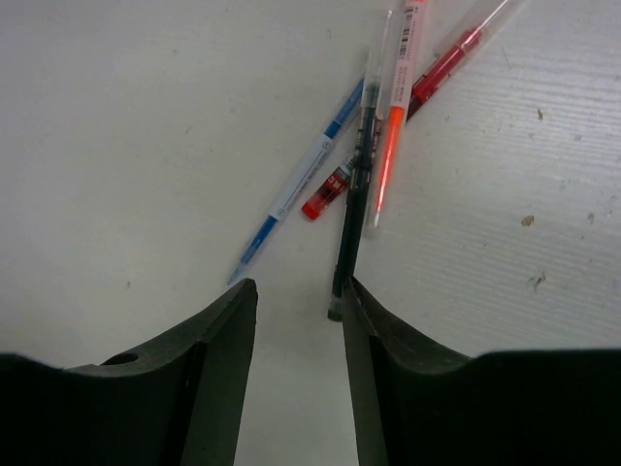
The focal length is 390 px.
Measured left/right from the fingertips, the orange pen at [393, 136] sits 0.041 m to the right.
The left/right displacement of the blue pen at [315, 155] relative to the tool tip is 0.007 m to the right.
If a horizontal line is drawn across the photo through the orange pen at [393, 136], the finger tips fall below it.
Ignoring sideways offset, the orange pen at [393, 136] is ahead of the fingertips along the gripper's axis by 0.059 m.
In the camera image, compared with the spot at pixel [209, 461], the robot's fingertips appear higher.
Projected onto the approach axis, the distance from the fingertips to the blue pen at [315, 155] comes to 0.067 m.
